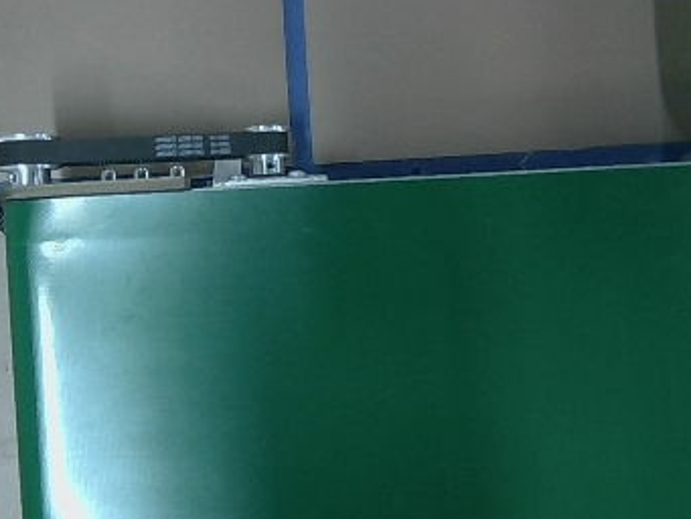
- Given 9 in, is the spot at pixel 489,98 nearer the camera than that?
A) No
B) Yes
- A
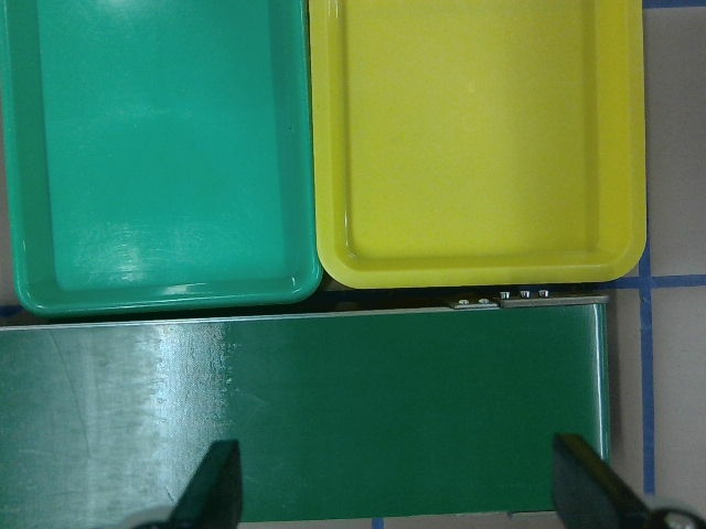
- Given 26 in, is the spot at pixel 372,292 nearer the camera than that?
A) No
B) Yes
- B
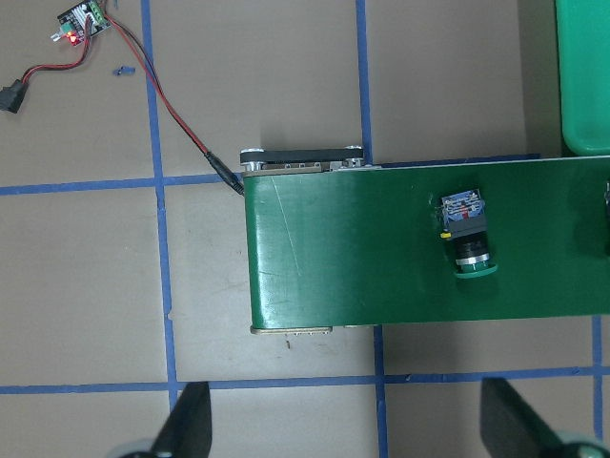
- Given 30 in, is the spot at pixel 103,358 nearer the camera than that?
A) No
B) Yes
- B
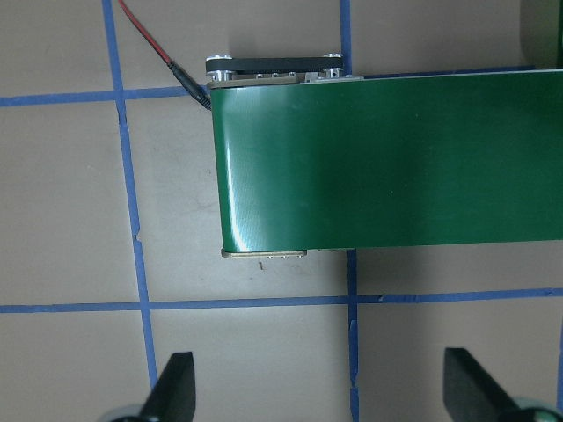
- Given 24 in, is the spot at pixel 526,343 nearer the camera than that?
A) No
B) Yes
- B
